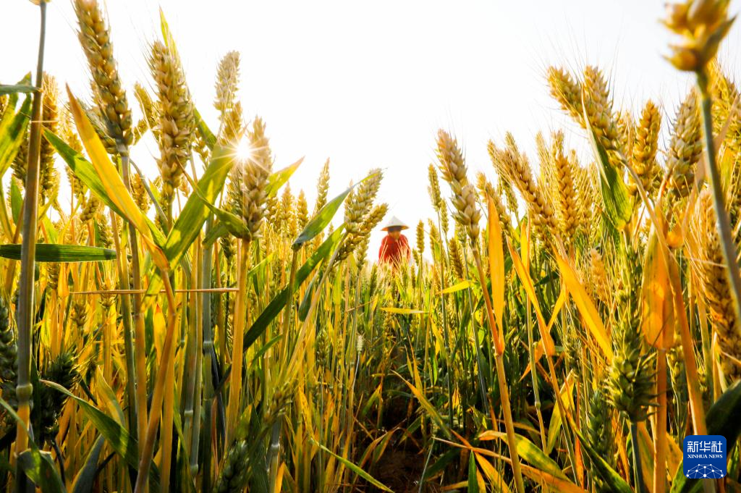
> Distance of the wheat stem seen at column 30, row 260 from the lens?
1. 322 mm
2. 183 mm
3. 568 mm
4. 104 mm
1.
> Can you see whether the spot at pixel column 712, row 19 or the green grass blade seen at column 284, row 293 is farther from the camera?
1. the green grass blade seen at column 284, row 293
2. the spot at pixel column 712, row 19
1.
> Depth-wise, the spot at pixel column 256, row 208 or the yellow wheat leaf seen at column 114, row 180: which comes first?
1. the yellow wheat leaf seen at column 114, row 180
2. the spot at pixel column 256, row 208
1.
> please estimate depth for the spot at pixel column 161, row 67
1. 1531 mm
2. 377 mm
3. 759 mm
2.
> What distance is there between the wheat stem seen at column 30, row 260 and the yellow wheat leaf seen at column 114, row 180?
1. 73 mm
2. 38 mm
1.
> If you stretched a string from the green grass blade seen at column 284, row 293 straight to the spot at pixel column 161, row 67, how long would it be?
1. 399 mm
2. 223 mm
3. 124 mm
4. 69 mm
2.
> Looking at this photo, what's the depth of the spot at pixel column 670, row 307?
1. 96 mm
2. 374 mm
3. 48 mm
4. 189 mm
2.
